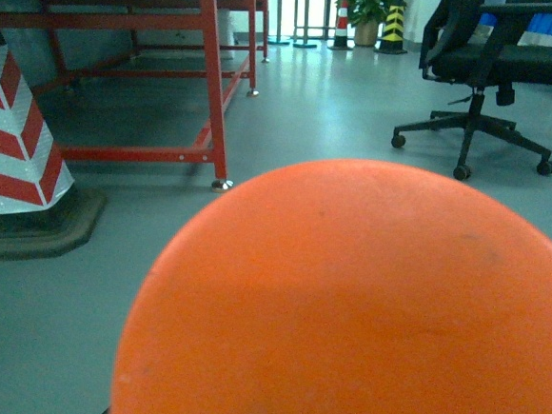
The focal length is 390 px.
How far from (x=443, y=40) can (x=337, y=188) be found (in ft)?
5.50

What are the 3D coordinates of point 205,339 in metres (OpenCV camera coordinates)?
(-0.012, 0.023, 0.066)

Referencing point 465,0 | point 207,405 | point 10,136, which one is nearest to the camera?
point 207,405

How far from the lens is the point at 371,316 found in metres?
0.07

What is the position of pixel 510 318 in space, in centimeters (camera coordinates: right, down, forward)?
(4.1, 2.0, 6.6)

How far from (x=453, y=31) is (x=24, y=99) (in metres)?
1.45

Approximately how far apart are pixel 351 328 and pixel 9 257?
1202 mm

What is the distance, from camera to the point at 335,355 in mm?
63

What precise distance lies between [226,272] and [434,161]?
1742 mm

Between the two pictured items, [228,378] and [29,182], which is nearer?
[228,378]

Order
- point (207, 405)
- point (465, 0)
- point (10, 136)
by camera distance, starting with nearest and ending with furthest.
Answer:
point (207, 405), point (10, 136), point (465, 0)

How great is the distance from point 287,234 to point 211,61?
46.85 inches

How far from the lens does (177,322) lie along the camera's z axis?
0.07m

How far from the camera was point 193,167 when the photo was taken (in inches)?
61.78

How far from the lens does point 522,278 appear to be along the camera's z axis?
0.07m

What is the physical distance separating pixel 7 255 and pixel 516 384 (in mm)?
1222

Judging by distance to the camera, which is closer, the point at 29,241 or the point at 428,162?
the point at 29,241

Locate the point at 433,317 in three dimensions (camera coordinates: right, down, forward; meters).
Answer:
(0.027, 0.019, 0.066)

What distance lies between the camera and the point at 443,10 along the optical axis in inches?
59.57

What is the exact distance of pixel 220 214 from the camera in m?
0.08

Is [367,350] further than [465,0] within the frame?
No

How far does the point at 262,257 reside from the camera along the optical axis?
0.241 feet

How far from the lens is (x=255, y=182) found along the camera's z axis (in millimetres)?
89
